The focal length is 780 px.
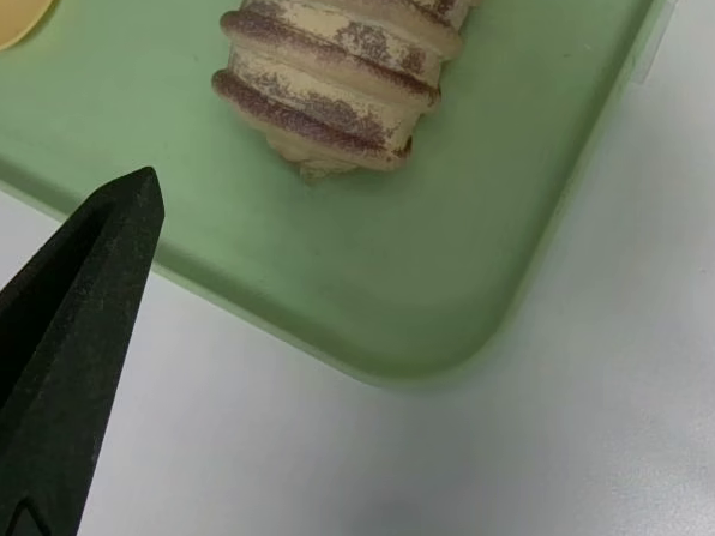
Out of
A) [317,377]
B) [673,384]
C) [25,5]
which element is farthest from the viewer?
[25,5]

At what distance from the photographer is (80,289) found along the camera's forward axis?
0.304 feet

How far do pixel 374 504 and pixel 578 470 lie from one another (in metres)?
0.059

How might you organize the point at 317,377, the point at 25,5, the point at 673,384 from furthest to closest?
1. the point at 25,5
2. the point at 317,377
3. the point at 673,384

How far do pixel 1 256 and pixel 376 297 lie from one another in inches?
5.04

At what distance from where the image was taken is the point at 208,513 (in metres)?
0.241

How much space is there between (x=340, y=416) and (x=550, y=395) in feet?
0.201

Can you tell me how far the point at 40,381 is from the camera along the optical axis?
8.0 centimetres

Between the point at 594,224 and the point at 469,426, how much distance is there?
67 mm

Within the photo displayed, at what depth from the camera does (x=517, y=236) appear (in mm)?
221

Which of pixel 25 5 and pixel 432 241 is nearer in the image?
pixel 432 241

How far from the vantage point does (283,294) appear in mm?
237

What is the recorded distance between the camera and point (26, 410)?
0.077m

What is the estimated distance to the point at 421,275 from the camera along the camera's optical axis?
227 mm

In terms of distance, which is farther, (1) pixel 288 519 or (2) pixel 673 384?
(1) pixel 288 519

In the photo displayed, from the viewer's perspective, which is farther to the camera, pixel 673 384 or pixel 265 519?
pixel 265 519

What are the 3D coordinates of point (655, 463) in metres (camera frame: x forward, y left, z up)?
(0.211, -0.081, -0.053)

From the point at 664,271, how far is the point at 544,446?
5.9 centimetres

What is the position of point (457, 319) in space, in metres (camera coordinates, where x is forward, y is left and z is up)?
(0.225, -0.029, -0.015)

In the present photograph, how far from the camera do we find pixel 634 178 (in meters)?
0.216

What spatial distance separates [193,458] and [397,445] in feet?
0.209

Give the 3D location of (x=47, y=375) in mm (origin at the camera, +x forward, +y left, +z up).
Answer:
(81, 32, -11)

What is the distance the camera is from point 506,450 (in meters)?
0.221
